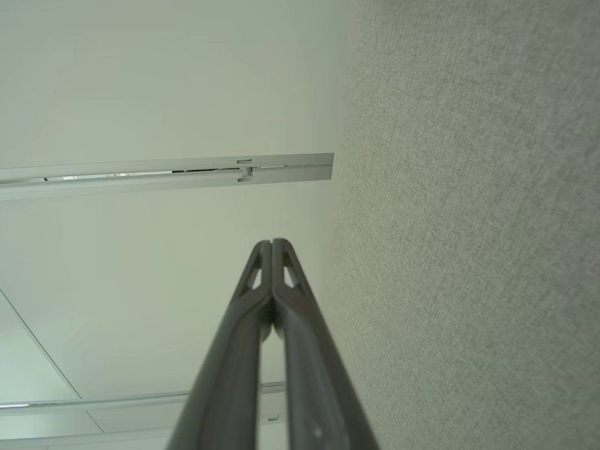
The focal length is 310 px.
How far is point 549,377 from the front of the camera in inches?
5.61

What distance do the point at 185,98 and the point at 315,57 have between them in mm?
270

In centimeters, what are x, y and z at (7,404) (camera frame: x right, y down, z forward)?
(-97.7, 60.7, 89.6)

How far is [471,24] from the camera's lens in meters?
0.163

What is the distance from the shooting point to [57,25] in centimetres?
47.2

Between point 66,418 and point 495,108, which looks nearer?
point 495,108

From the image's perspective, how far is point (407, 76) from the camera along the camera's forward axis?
22.2 cm

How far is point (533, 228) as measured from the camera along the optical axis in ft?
0.470

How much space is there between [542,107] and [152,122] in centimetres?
63.3

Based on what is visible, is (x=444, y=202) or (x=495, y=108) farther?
(x=444, y=202)

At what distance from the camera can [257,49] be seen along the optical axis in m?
0.581

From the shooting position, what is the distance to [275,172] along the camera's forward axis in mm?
723

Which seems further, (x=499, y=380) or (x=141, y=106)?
(x=141, y=106)

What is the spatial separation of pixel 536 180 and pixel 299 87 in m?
0.574

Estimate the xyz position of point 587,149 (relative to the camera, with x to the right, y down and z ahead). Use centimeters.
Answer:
(10.2, -2.7, 11.9)

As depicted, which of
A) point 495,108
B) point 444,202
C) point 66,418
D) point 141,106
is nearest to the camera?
point 495,108

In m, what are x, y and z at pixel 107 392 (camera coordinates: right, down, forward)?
(-0.654, 0.577, 0.977)

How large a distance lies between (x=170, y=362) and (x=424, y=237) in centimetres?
100.6

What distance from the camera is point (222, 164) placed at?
68.6 cm

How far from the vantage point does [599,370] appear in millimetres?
123

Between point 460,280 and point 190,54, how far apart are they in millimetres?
585

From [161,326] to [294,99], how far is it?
72.5 cm

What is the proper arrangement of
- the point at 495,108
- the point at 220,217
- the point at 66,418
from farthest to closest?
the point at 66,418 → the point at 220,217 → the point at 495,108
